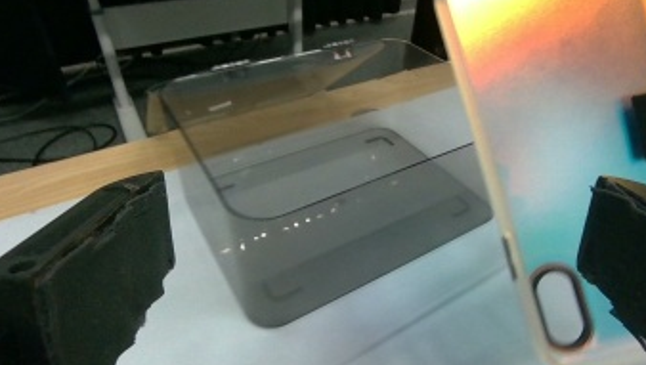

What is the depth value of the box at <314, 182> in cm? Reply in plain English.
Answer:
I'd say 37.2 cm.
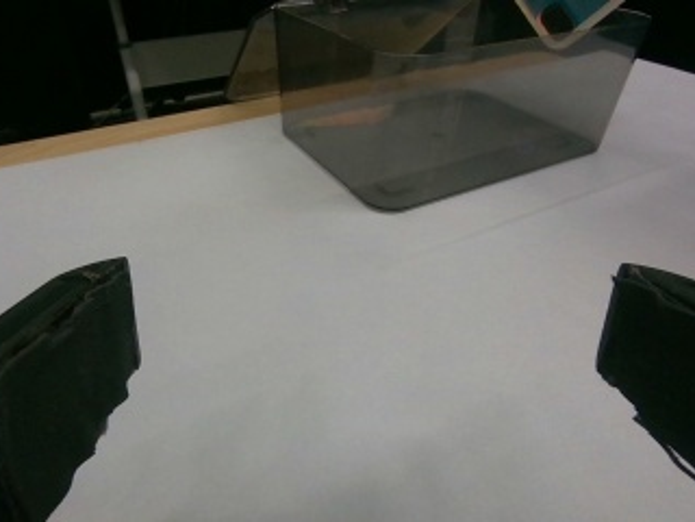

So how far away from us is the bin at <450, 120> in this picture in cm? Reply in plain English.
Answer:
That's 28.5 cm.
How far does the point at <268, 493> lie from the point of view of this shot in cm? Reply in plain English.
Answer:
It's 16.4 cm away.
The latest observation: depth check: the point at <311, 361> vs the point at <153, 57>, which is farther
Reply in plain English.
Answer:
The point at <153, 57> is further away.
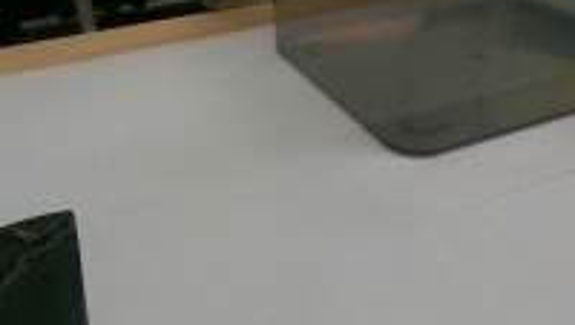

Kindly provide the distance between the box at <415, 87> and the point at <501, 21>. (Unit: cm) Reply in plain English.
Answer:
It comes to 4.8 cm.
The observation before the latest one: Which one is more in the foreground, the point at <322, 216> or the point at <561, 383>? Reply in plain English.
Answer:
The point at <561, 383> is closest.
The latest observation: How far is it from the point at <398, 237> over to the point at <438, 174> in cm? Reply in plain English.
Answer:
I'd say 5.2 cm.
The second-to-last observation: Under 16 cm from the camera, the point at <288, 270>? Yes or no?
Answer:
no
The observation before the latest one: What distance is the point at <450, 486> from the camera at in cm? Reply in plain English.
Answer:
I'd estimate 17.0 cm.
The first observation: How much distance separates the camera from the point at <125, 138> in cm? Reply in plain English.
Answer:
Estimated at 148.1 cm.
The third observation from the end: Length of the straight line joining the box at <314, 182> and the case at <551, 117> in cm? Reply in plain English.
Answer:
My estimate is 25.0 cm.
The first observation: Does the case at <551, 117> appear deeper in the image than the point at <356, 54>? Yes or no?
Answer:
no
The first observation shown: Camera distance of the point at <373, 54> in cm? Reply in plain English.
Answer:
Around 39.3 cm.
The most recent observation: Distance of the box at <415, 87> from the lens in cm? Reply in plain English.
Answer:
I'd estimate 28.3 cm.
